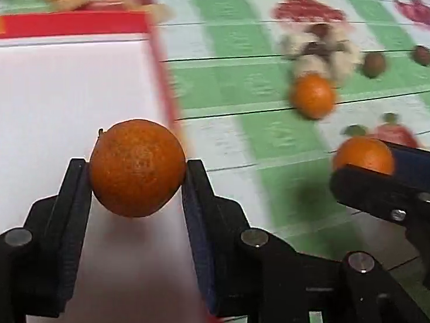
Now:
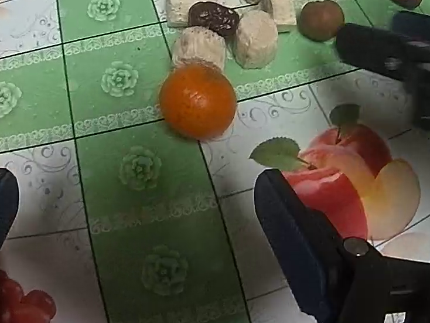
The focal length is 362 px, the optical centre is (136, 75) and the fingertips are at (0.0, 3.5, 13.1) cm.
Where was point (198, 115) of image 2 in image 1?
[320, 103]
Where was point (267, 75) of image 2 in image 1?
[345, 92]
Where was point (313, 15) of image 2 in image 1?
[371, 60]
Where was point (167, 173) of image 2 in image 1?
[297, 138]
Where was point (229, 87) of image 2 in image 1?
[333, 91]
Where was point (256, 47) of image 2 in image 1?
[340, 73]
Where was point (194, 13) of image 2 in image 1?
[308, 48]
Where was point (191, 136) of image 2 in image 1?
[313, 116]
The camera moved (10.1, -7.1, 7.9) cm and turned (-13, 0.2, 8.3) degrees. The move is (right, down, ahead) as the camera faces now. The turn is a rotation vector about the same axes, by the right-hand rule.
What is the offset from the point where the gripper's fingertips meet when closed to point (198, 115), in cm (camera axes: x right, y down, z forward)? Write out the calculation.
Match in image 1: (320, 103)
Lens distortion: significant, but it mostly cancels in the depth
Without the rotation = (320, 103) rotated by (13, -0.2, -8.3) degrees = (318, -7)
Parallax in y = -7 − 115 = -122 px
Pixels from centre = -7 − 75 = -82 px
Depth = (focal length × move down − pixels from centre × move ahead) / parallax = (362 × (-7.1) − (-82) × 7.9) / (-122) = (-2570.2 − (-647.8)) / (-122) = -1922.4 / (-122) = 15.8 cm
Right of the camera = (x − centre x) × depth / focal length = (198 − 136) × 15.8 / 362 = 2.7 cm
Down from the camera = (y − centre y) × depth / focal length = (115 − 75) × 15.8 / 362 = 1.7 cm
From the fingertips = (right, down, depth) − fingertips = (2.7, 1.7, 15.8) − (0.0, 3.5, 13.1) = (2.7, -1.8, 2.7) cm
Between the fingers? no
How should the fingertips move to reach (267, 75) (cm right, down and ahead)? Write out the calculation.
Match in image 1: (345, 92)
Lens distortion: significant, but it mostly cancels in the depth
Without the rotation = (345, 92) rotated by (13, -0.2, -8.3) degrees = (343, -22)
Parallax in y = -22 − 75 = -97 px
Pixels from centre = -22 − 75 = -97 px
Depth = (focal length × move down − pixels from centre × move ahead) / parallax = (362 × (-7.1) − (-97) × 7.9) / (-97) = (-2570.2 − (-766.3)) / (-97) = -1803.9 / (-97) = 18.6 cm
Right of the camera ≈ 7.0 cm
Down from the camera ≈ 0.0 cm
From the fingertips = (right, down, depth) − fingertips = (7.0, 0.0, 18.6) − (0.0, 3.5, 13.1) = (7.0, -3.5, 5.5) cm
Between the fingers? no
